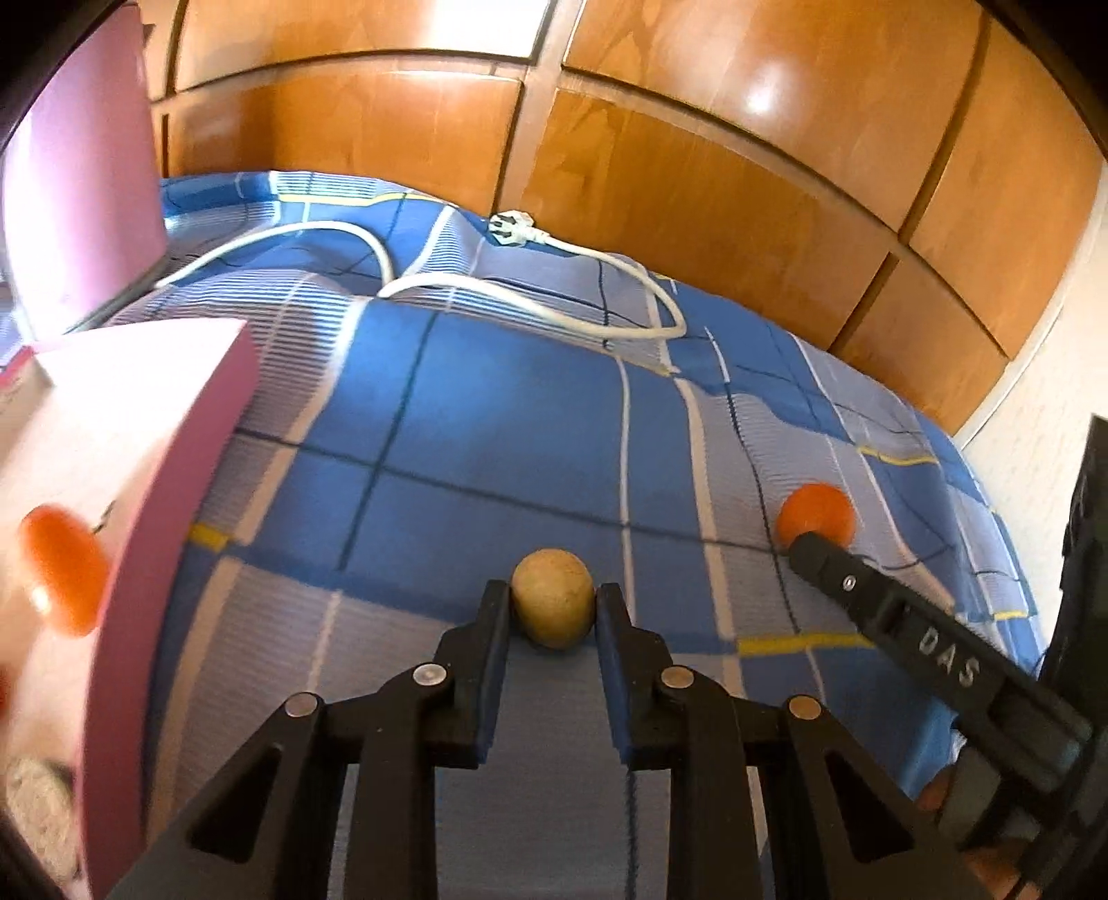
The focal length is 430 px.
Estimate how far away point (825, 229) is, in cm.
29.4
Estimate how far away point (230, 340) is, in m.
0.117
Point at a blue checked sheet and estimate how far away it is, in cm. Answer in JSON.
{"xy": [485, 429], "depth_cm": 17.0}
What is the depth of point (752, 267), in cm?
33.8
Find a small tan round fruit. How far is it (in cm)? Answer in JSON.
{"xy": [552, 599], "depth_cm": 11.0}
